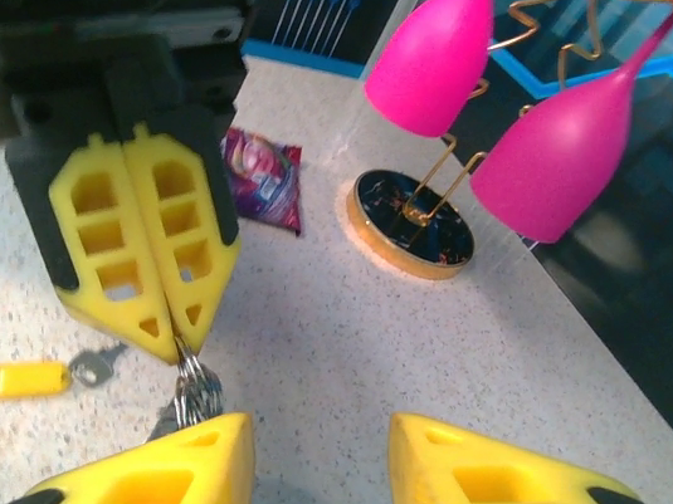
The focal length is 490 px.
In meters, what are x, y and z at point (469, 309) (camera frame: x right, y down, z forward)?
(0.138, 0.060, 0.519)

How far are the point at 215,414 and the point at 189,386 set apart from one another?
0.037 ft

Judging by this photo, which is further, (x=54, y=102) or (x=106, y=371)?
(x=106, y=371)

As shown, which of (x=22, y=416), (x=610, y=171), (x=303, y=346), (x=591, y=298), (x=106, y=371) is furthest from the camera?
(x=591, y=298)

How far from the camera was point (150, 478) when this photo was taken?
0.232 ft

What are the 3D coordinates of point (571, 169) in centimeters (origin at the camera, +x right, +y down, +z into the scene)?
(15.6, -5.5, 33.3)

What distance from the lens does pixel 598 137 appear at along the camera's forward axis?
0.325 m

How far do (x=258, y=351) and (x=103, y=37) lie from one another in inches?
10.91

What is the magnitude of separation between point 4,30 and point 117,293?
69 mm

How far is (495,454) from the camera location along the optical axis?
2.90 inches

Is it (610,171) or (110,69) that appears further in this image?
(610,171)

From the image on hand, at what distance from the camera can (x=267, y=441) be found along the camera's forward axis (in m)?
0.322

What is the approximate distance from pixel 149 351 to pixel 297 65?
0.736 meters

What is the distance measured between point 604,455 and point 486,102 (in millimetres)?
498

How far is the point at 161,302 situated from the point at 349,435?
259 mm

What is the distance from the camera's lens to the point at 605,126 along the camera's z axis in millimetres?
324

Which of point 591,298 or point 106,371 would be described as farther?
point 591,298

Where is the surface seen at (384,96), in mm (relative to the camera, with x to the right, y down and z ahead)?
(38, -126, 399)

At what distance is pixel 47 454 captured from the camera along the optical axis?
0.851 feet

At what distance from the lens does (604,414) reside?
50.0 centimetres

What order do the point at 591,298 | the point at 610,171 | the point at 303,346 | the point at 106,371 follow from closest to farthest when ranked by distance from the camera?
the point at 106,371
the point at 610,171
the point at 303,346
the point at 591,298

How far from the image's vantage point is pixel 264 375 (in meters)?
0.356

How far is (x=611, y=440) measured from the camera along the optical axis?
18.79 inches
